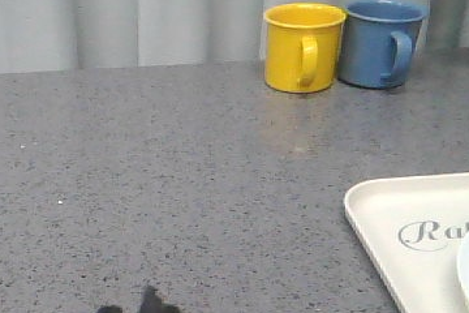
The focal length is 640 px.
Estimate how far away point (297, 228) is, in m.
0.427
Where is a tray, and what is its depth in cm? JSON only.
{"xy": [411, 222], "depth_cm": 42.3}
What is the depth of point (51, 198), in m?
0.474
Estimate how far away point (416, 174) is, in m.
0.483
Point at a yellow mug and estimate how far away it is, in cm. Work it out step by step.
Location: (304, 29)
Edges: (266, 47), (339, 47)
Span in the image = 339 - 266 = 73 px
Actual span ≈ 6.8 cm
Depth = focal length · actual span / span in the image = 640 · 6.8 / 73 = 59.6 cm
